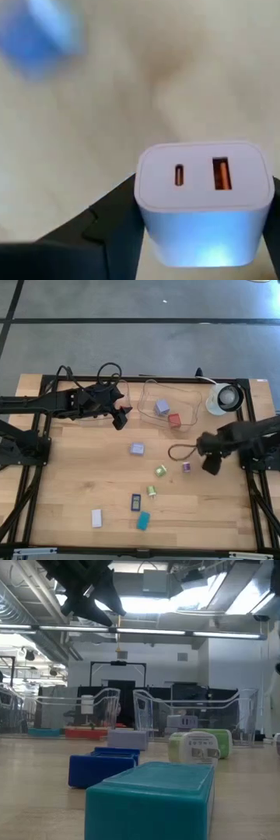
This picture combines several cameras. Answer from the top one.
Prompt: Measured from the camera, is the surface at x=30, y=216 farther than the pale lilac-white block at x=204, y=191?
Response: Yes.

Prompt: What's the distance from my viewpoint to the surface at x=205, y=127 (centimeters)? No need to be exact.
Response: 18cm.

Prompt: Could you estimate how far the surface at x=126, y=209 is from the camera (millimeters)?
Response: 77mm.

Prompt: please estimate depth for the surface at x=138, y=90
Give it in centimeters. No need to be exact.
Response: 18cm.

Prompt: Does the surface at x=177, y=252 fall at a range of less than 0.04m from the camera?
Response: No.

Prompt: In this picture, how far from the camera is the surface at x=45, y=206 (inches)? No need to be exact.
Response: 8in.

